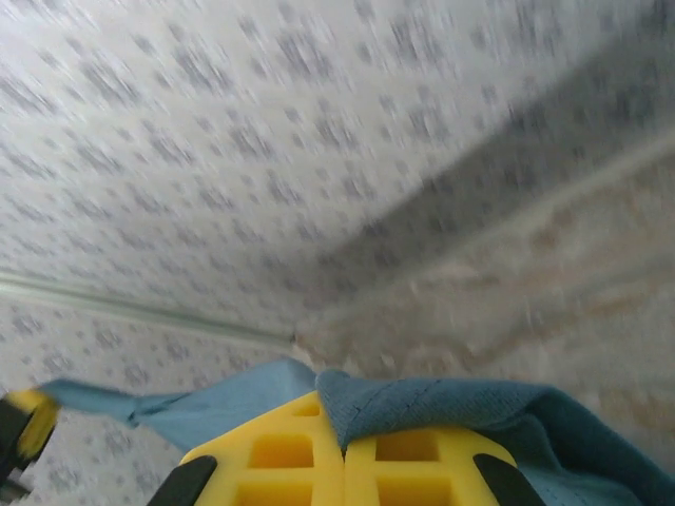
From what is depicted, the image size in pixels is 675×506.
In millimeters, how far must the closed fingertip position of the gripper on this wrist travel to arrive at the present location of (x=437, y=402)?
28

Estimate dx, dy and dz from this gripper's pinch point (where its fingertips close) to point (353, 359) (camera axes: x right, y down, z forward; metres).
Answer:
(0.023, 0.139, 0.579)

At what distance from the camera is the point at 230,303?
31.39 inches

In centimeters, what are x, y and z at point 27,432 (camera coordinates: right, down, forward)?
(-29.9, 17.2, 39.2)

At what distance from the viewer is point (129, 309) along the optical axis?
80.0 centimetres

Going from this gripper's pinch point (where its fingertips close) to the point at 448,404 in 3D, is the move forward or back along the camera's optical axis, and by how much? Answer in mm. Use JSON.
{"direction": "back", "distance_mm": 21}

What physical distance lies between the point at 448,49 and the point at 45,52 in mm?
321

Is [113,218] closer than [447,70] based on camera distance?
No

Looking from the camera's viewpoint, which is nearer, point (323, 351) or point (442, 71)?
point (442, 71)

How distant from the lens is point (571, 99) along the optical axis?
0.348 metres

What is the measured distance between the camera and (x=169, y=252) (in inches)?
24.63

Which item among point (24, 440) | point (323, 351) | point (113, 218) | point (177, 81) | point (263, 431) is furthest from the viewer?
point (323, 351)

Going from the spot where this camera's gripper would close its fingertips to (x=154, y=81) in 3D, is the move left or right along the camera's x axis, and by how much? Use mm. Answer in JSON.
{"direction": "left", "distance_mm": 159}

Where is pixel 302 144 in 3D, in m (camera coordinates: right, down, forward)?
(-0.037, -0.109, 0.411)

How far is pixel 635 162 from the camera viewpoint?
1.211 ft

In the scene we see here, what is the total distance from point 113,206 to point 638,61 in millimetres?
563

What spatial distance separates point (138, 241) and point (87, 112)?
25.1cm

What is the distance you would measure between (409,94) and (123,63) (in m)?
0.239

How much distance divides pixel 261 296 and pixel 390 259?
275 mm

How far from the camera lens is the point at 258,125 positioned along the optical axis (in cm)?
39.1

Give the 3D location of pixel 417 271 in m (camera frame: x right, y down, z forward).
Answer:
(0.113, 0.026, 0.599)

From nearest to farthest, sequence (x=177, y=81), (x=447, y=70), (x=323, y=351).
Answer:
1. (x=447, y=70)
2. (x=177, y=81)
3. (x=323, y=351)

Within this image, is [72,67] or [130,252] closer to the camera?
[72,67]

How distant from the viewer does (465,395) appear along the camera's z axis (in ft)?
0.242

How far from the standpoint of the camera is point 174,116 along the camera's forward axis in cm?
38.5

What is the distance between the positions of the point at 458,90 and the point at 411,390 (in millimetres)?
327

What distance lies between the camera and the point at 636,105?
1.148 ft
